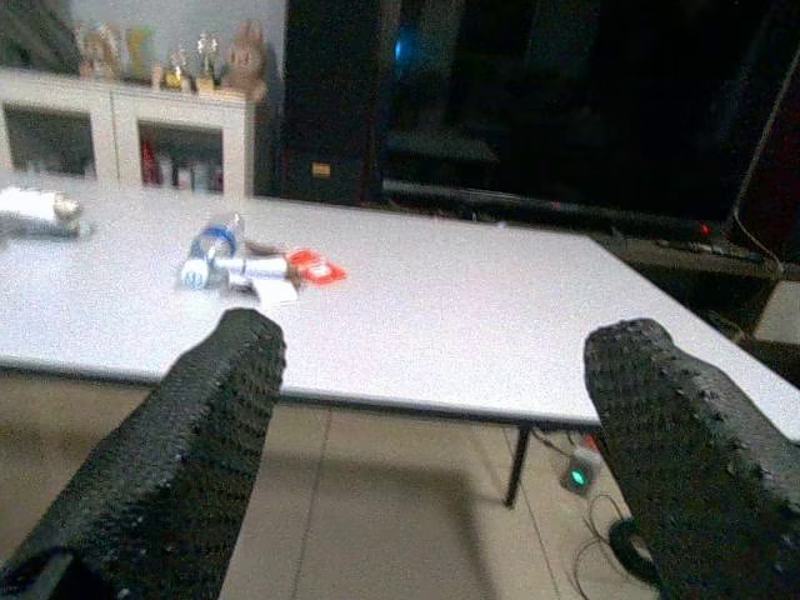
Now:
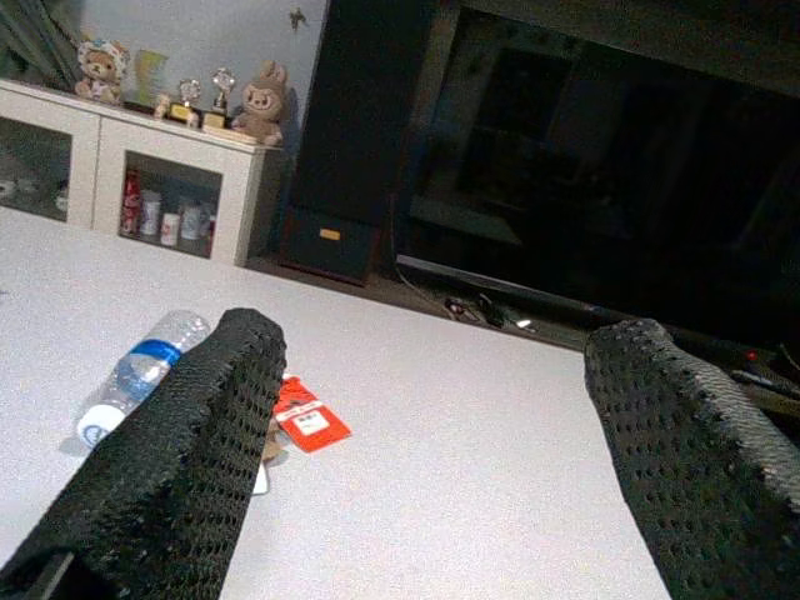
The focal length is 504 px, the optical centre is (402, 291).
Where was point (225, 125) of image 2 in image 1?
[216, 86]
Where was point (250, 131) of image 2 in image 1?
[238, 88]
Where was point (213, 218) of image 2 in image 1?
[220, 170]
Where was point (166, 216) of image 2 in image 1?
[180, 175]
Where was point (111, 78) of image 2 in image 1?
[109, 57]
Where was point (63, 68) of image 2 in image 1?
[63, 54]
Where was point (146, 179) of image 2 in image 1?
[157, 144]
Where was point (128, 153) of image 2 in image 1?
[137, 122]
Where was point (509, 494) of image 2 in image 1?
[455, 298]
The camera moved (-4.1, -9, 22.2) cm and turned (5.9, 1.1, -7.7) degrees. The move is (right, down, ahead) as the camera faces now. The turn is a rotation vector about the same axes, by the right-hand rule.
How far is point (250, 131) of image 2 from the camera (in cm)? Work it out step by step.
In image 1: (238, 88)
Lens distortion: small
With the camera's turn undone = (238, 88) rotated by (-5.9, -1.1, 7.7) degrees = (258, 125)
Disparity in x = 258 - 250 = 8 px, too small to triangulate
Depth by eye ≈ 142.0 cm
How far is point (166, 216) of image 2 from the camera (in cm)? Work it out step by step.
In image 1: (180, 175)
Lens distortion: small
With the camera's turn undone = (180, 175) rotated by (-5.9, -1.1, 7.7) degrees = (187, 199)
Disparity in x = 187 - 166 = 21 px
Pixels from centre = 187 - 402 = -215 px
Depth = (focal length × move right - pixels from centre × move ahead) / disparity = (504 × (-4.1) - (-215) × 22.2) / 21 = (-2066.4 - (-4773)) / 21 = 2706.6 / 21 = 128.9 cm
